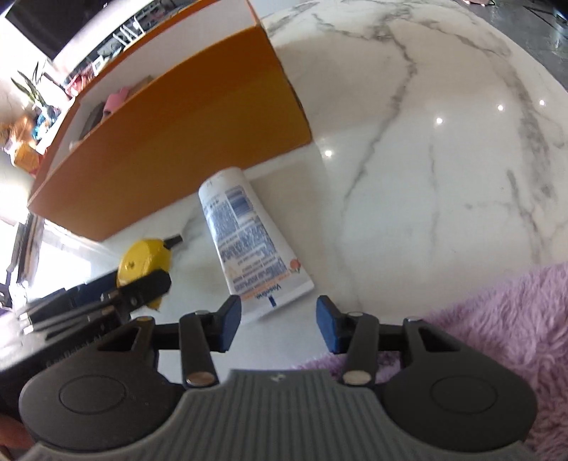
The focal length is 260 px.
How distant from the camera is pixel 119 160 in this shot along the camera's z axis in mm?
186

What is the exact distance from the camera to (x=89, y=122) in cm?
28.7

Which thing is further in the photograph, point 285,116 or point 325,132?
point 325,132

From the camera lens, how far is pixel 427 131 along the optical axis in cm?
18.6

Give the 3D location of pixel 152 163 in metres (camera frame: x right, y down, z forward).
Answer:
(-0.108, -0.065, 0.201)

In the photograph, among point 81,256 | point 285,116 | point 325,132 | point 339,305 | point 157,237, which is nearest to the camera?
point 339,305

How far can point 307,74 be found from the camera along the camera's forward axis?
0.853ft

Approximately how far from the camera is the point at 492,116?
16.6 centimetres

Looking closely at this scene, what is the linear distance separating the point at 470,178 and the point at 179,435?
0.22m

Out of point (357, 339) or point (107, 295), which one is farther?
point (107, 295)

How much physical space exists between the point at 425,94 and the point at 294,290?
0.22 metres

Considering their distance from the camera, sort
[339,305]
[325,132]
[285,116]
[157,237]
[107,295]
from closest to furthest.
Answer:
[107,295] → [339,305] → [285,116] → [325,132] → [157,237]

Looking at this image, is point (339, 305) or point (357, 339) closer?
point (357, 339)

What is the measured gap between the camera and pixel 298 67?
0.889 feet

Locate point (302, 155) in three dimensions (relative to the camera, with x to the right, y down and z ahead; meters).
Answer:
(0.020, -0.072, 0.220)

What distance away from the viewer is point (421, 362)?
0.194ft

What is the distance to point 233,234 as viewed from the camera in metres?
0.19

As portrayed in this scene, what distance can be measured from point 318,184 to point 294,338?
0.381 ft

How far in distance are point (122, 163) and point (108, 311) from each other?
0.14m

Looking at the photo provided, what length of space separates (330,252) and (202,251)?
0.11m

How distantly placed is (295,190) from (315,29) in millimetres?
288

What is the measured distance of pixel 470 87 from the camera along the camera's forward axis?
183 mm

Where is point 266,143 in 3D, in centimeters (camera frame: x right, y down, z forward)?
(-1.1, -8.0, 21.1)
